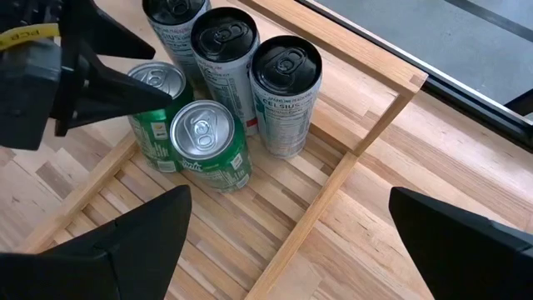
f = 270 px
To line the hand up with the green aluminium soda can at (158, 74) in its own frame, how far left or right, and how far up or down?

It's 11.4 centimeters to the left and 3.4 centimeters up in the gripper's frame.

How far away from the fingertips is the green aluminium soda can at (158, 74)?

19.7 centimeters, roughly.

